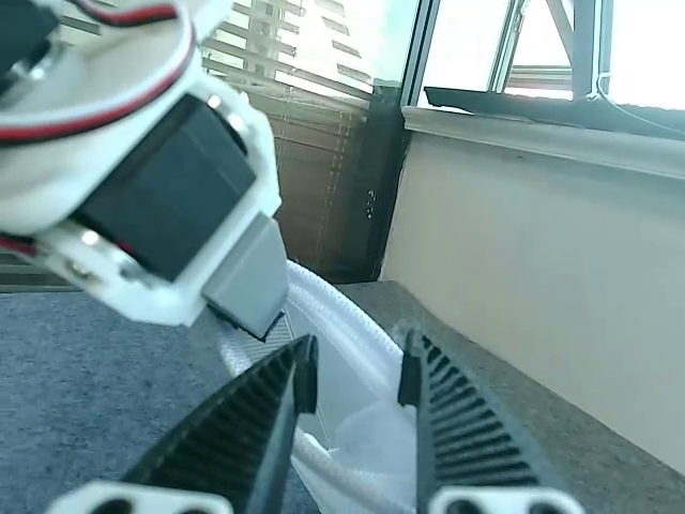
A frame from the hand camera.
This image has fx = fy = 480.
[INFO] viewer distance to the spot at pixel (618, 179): 45 cm
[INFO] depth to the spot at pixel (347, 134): 71 cm
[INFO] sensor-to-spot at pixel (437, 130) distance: 65 cm
